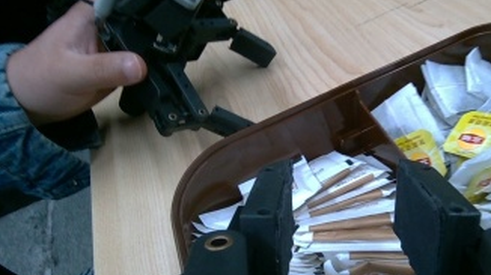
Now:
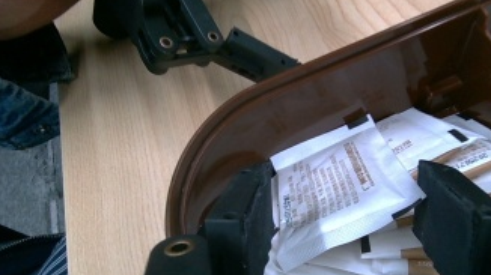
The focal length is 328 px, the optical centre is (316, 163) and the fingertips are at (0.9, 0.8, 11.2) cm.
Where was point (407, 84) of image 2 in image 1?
[329, 134]
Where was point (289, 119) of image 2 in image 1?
[251, 159]
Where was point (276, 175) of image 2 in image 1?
[243, 197]
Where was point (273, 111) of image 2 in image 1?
[239, 153]
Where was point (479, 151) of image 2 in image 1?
[362, 170]
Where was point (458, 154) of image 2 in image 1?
[350, 173]
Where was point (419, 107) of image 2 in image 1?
[339, 150]
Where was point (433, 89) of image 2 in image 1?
[343, 137]
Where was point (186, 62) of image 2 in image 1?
[184, 128]
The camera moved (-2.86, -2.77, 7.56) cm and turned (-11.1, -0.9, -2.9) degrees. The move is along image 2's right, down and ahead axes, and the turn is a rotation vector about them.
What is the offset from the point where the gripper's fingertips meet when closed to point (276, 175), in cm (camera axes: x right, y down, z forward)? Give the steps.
In image 1: (243, 197)
Lens distortion: small
Corrected for the turn = (243, 197) rotated by (11.1, 0.9, 2.9) degrees = (248, 130)
Disparity in y = 130 - 175 = -45 px
Pixels from centre = 130 - 163 = -33 px
Depth = (focal length * move down - pixels from centre * move ahead) / disparity = (328 * (-2.77) - (-33) * 7.56) / (-45) = (-908.56 - (-249.48)) / (-45) = -659.08 / (-45) = 14.6 cm
Right of the camera = (x - centre x) * depth / focal length = (276 - 316) * 14.6 / 328 = -1.8 cm
Down from the camera = (y - centre y) * depth / focal length = (175 - 163) * 14.6 / 328 = 0.5 cm
From the fingertips = (right, down, depth) - fingertips = (-1.8, 0.5, 14.6) - (0.9, 0.8, 11.2) = (-2.7, -0.3, 3.4) cm
Between the fingers? no
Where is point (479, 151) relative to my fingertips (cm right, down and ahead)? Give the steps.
In image 1: (362, 170)
Lens distortion: small
Corrected for the turn = (362, 170) rotated by (11.1, 0.9, 2.9) degrees = (369, 108)
Disparity in x = 369 - 479 = -110 px
Pixels from centre = 369 - 316 = 53 px
Depth = (focal length * move right - pixels from centre * move ahead) / disparity = (328 * (-2.86) - 53 * 7.56) / (-110) = (-938.08 - 400.68) / (-110) = -1338.76 / (-110) = 12.2 cm
Right of the camera = (x - centre x) * depth / focal length = (479 - 316) * 12.2 / 328 = 6.1 cm
Down from the camera = (y - centre y) * depth / focal length = (151 - 163) * 12.2 / 328 = -0.4 cm
From the fingertips = (right, down, depth) - fingertips = (6.1, -0.4, 12.2) - (0.9, 0.8, 11.2) = (5.2, -1.2, 1.0) cm
Between the fingers? no
